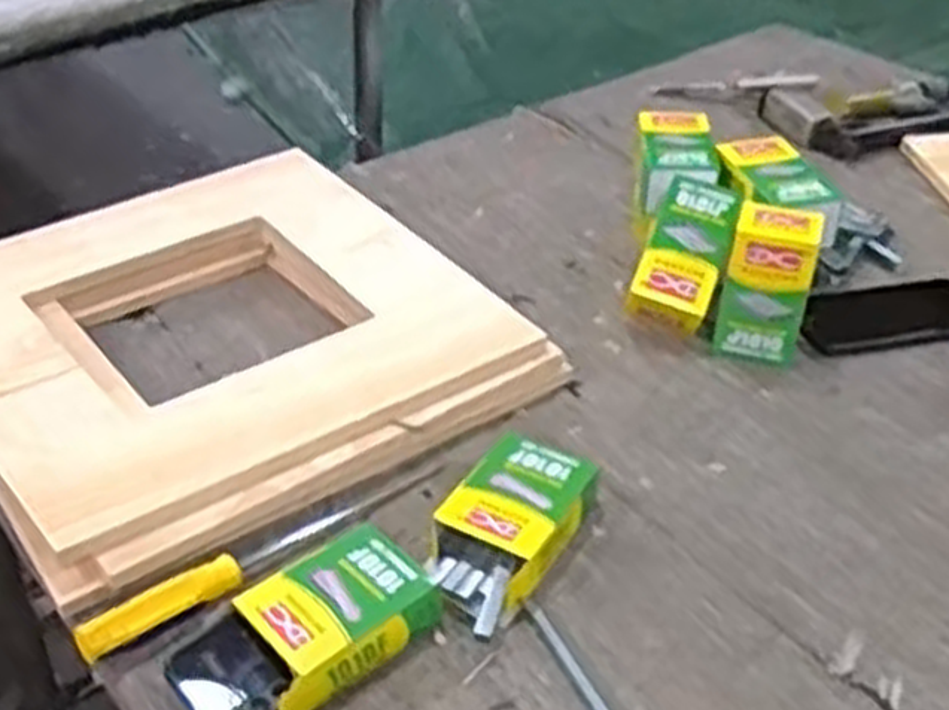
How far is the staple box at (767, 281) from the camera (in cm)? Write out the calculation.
Opposite edges: (784, 207), (749, 358)
Physical size ≈ 12.7 cm
Size in pixels = √((784 - 749)² + (358 - 207)²) = 155 px
Focal length ≈ 1180 px
Depth = focal length × physical size / size in pixels = 1180 × 12.7 / 155 = 96.7 cm
